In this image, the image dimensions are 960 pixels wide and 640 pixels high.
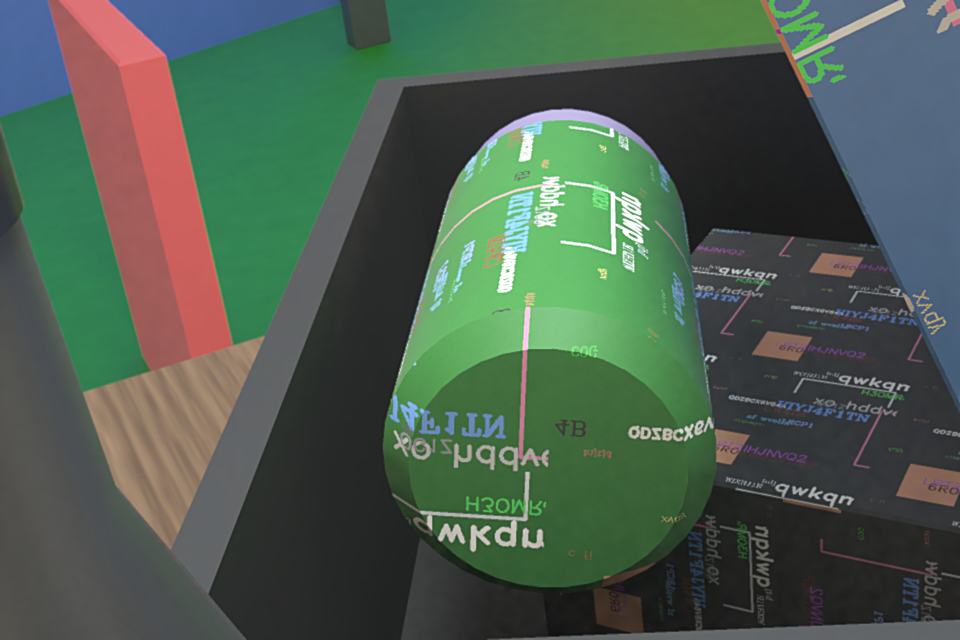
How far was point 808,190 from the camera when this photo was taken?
47.4 centimetres

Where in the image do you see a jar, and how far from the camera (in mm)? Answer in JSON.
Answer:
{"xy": [555, 365], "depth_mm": 266}

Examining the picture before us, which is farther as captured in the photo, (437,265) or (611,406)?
(437,265)

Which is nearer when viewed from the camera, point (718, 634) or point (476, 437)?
point (718, 634)

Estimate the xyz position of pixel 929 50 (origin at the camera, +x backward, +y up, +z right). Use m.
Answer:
(-0.214, 0.041, 0.069)

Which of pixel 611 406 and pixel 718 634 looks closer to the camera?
pixel 718 634

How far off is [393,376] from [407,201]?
7.2cm

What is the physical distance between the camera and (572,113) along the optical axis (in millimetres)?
387

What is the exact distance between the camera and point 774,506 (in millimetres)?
322

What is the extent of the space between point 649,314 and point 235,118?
3.03 meters

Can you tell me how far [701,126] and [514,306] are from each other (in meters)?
0.22

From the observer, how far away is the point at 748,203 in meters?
0.48

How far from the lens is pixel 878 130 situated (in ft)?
0.72

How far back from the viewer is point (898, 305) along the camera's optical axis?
392 mm

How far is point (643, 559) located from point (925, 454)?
0.277ft

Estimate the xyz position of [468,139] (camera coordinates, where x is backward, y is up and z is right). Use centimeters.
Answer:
(-47.5, 6.2, -0.4)

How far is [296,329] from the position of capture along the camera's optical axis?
0.32 metres

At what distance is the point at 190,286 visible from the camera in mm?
1635
